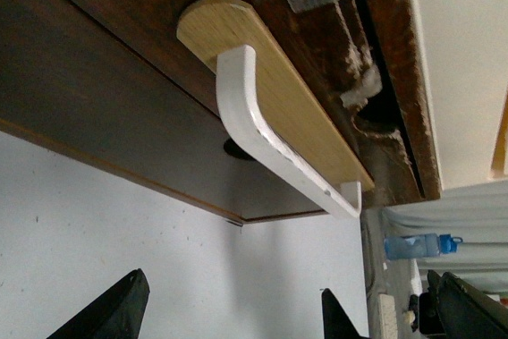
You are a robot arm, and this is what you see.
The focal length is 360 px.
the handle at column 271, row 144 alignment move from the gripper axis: 0.2 cm to the left; 2.0 cm up.
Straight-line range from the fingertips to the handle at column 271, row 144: 5.3 cm.
